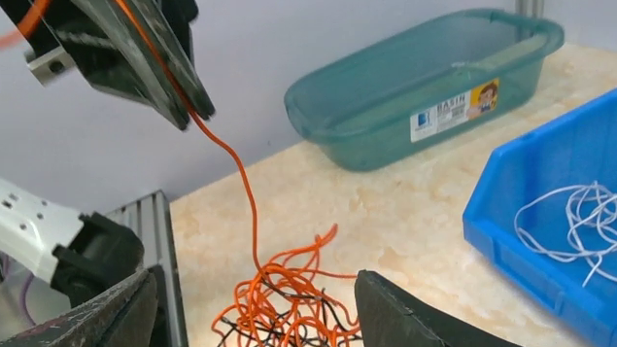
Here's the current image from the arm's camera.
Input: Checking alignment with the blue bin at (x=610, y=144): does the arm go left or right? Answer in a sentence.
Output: Pretty sure it's right.
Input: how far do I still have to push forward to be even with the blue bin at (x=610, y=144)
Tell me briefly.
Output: Close to 22.7 centimeters.
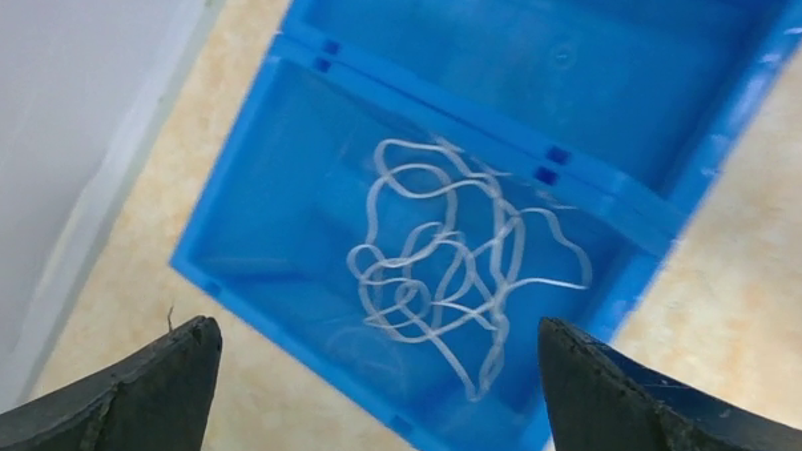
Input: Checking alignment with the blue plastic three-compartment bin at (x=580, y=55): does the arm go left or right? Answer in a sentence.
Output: Pretty sure it's right.
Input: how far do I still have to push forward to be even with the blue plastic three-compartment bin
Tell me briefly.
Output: Close to 25.3 centimeters.
